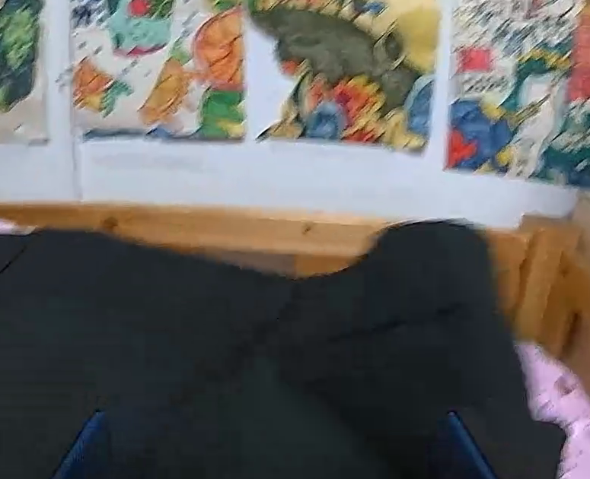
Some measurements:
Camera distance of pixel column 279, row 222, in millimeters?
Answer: 611 millimeters
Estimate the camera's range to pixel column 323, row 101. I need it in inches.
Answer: 24.3 inches
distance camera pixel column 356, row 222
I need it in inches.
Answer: 23.9 inches
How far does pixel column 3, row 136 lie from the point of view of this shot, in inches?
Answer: 26.1 inches
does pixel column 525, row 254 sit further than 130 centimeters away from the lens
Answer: no
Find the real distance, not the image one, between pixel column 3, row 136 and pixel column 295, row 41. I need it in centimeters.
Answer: 49.0 centimeters
